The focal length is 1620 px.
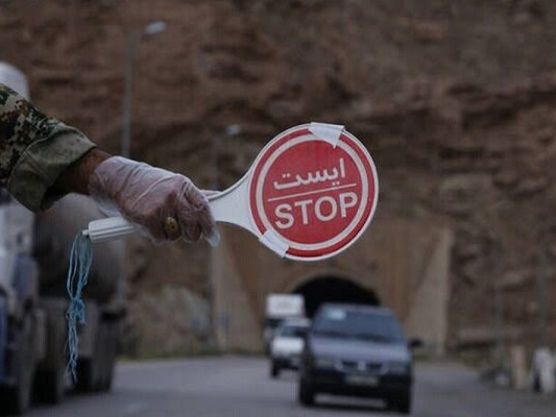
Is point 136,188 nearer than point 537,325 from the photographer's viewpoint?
Yes

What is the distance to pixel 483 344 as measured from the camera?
75.5 meters

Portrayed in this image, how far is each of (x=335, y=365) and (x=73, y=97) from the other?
55929 mm

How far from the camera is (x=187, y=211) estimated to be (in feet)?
10.2

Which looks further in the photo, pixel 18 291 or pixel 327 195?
pixel 18 291

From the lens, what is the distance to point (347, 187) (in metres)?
3.17

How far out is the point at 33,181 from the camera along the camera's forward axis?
10.4ft

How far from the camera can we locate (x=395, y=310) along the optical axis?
2910 inches

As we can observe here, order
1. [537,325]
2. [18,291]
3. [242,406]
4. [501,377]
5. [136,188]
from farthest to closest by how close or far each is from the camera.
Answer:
[537,325] > [501,377] > [242,406] > [18,291] > [136,188]

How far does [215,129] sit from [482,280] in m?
14.8

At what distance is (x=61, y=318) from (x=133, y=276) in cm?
5155

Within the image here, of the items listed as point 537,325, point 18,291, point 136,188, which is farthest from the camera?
point 537,325

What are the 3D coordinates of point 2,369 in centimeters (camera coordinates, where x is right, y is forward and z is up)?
(-296, 1744, -173)

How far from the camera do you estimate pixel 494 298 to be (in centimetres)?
7608

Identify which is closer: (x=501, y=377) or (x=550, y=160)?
(x=501, y=377)

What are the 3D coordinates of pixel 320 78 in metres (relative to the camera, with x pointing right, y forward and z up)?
(2.11, 79.93, 6.40)

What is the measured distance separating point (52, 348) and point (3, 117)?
18.4 m

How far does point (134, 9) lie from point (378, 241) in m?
17.0

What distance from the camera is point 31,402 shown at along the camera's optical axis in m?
22.4

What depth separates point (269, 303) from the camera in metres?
70.8

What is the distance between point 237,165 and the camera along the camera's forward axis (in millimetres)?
78198

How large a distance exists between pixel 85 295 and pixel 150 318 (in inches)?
1679

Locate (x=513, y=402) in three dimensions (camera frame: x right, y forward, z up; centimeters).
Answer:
(442, 3037, -365)
